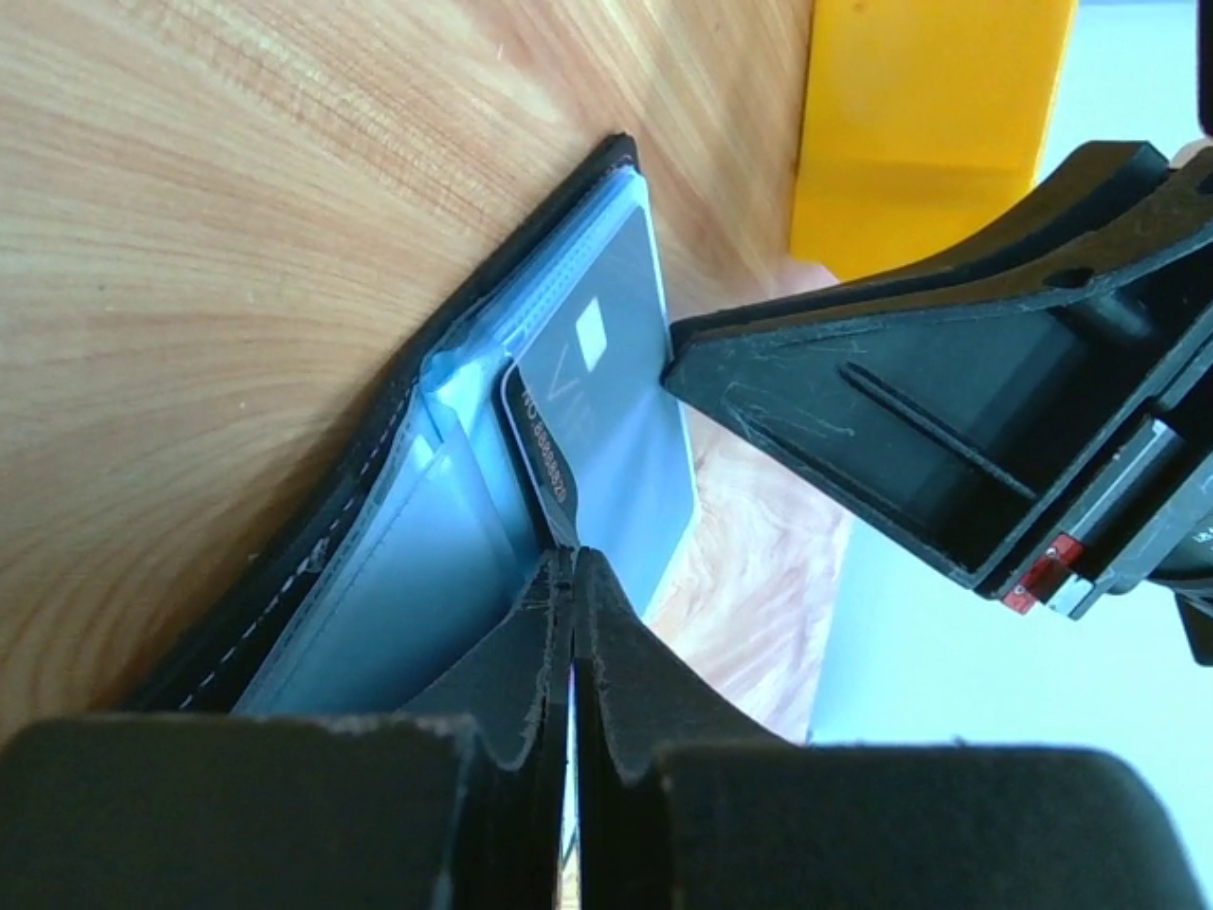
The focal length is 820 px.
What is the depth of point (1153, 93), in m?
0.702
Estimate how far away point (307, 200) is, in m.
0.095
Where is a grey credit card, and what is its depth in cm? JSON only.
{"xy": [588, 406], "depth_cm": 14.7}
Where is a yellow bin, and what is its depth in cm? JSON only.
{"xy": [933, 71], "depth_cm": 25.7}
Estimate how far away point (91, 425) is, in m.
0.076
